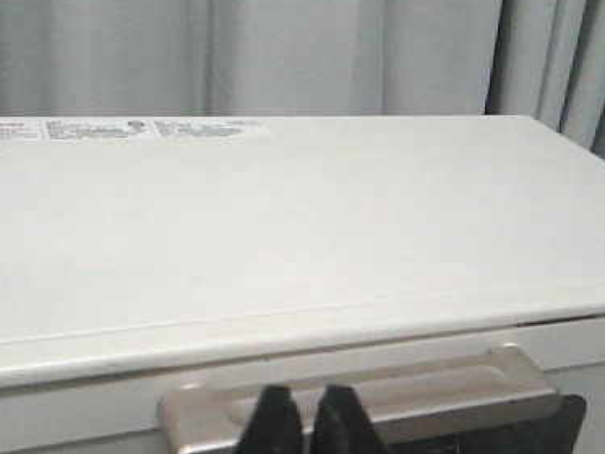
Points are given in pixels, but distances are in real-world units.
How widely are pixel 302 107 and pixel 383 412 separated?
0.34 meters

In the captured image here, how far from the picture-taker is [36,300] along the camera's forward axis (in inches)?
10.02

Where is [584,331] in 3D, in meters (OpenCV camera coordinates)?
(0.107, 0.040, 0.304)

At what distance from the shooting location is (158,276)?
276 millimetres

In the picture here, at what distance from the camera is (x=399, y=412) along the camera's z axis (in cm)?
24.7

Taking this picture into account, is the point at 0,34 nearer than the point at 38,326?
No

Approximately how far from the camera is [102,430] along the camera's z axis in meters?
0.24

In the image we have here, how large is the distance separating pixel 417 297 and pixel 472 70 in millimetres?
374

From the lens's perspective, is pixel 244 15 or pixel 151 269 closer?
pixel 151 269

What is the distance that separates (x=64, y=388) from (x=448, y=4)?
44.1 cm

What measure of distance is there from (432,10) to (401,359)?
37.1cm

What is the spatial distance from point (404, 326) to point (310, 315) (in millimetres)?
32

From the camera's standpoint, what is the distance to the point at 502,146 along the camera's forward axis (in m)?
0.45

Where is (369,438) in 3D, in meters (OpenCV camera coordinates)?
(0.008, 0.025, 0.095)

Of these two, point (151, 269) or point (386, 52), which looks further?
point (386, 52)

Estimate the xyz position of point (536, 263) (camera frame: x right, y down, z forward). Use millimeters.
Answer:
(93, 14, 318)

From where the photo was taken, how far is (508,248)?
0.33 metres

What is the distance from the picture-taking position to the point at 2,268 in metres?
0.27

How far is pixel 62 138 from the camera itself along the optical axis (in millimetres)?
377

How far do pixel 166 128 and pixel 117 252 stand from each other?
0.437 feet

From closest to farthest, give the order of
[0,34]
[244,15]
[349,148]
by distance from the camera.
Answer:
1. [349,148]
2. [0,34]
3. [244,15]

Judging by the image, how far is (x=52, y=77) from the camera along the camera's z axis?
50.0cm

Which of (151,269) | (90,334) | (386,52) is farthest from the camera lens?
(386,52)
